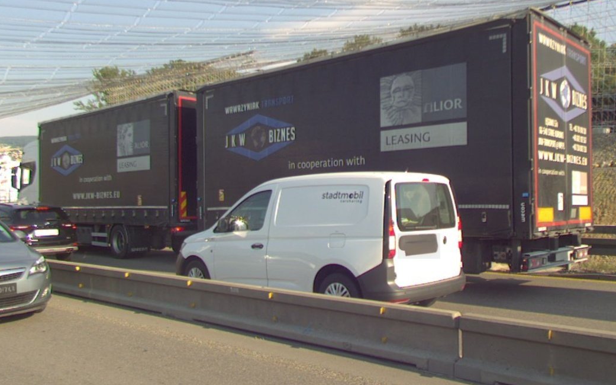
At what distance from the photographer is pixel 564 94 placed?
8819mm

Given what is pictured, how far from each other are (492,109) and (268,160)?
4.77 metres

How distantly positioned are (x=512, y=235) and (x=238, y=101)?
6.43 m

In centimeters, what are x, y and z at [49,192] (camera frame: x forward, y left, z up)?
(1893, 807, 1)

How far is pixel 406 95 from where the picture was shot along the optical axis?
942cm

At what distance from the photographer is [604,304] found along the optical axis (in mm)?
7731

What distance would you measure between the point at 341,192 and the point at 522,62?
3392 mm

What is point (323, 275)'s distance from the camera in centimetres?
682

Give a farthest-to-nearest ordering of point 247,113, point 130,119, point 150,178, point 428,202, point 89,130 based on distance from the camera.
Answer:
point 89,130
point 130,119
point 150,178
point 247,113
point 428,202

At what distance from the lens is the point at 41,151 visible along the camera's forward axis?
18862 mm

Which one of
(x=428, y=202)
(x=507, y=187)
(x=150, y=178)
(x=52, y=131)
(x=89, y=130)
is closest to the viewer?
(x=428, y=202)

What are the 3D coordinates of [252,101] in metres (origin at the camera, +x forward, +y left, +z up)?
(11.92, 1.09, 1.77)

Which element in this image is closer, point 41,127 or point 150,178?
point 150,178

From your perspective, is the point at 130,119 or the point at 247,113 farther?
the point at 130,119

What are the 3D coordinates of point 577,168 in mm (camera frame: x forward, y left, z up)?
(9178, -4288, 370)

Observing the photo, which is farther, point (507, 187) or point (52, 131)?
point (52, 131)

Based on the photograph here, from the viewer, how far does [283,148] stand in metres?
11.3

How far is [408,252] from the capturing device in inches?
237

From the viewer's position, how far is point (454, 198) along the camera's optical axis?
723 cm

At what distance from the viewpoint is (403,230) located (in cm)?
613

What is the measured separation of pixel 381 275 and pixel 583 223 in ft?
14.6

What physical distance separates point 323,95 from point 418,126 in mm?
2187

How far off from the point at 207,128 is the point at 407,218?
25.4ft
